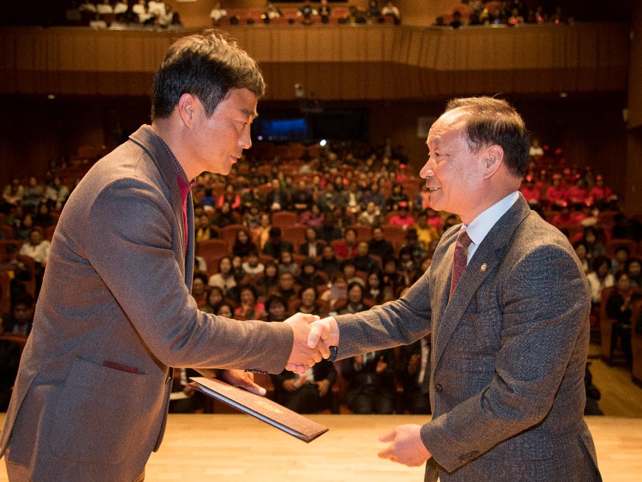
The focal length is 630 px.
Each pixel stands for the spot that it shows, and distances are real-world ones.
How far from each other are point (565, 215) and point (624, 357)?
161 inches

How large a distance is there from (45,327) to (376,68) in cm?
1397

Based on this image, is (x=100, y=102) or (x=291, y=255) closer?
(x=291, y=255)

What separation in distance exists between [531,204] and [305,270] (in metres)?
4.48

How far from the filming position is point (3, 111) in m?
14.1

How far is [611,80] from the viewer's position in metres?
13.3

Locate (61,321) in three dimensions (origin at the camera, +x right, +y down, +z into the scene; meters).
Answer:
(-0.54, 0.17, 1.30)

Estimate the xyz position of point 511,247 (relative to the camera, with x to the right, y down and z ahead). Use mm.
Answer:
(435, 14, 1444)

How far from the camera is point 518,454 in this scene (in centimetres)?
142

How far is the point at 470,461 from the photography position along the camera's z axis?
144 centimetres

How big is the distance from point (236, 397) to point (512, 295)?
26.3 inches

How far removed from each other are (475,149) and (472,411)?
60 cm

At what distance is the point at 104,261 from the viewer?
122 cm

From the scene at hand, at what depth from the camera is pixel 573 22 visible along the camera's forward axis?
1356cm

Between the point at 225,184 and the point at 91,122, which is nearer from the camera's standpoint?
the point at 225,184

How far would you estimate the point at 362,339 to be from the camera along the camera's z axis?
1886 mm

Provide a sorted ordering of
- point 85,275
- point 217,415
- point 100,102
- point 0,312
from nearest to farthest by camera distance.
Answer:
point 85,275
point 217,415
point 0,312
point 100,102

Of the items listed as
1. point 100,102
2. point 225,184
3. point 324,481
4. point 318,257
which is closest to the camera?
point 324,481

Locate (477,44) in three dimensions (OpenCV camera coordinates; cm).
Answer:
(343, -430, 1386)

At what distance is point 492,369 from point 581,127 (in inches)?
642

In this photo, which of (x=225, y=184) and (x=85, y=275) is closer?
(x=85, y=275)

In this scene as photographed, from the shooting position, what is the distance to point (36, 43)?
13731 mm

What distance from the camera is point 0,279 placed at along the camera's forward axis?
6.78 m
